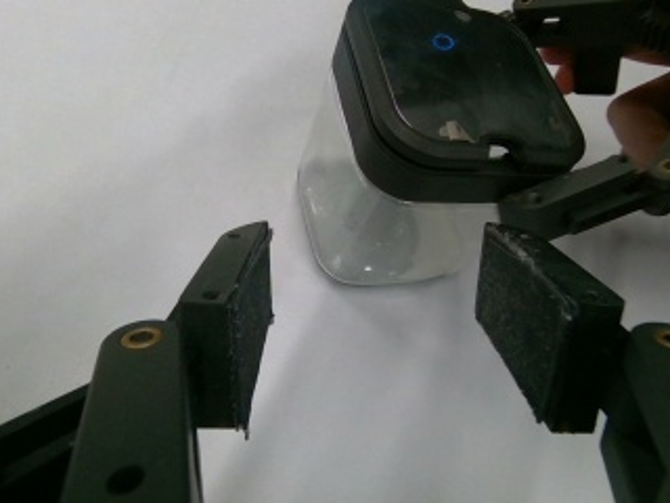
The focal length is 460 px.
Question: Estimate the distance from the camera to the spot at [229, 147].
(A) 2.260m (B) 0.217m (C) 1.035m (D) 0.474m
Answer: (B)

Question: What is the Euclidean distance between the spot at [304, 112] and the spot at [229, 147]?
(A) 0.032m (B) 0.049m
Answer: (B)

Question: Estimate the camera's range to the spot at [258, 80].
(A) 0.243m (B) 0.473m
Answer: (A)

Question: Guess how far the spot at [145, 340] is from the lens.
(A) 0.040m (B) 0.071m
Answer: (B)

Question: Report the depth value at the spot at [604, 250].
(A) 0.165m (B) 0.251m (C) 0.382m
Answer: (B)

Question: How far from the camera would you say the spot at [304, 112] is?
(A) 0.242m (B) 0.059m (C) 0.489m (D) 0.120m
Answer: (A)

